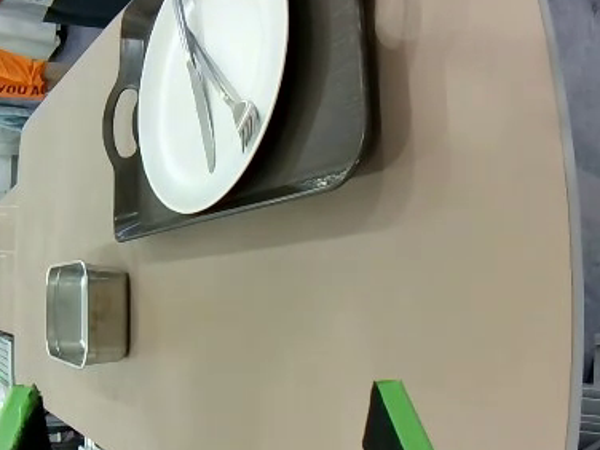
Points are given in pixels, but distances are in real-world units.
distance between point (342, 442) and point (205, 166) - 26.1 centimeters
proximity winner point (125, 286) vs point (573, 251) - point (573, 251)
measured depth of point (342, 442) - 36.1 centimeters
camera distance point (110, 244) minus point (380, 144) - 34.2 centimeters
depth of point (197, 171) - 50.4 centimeters
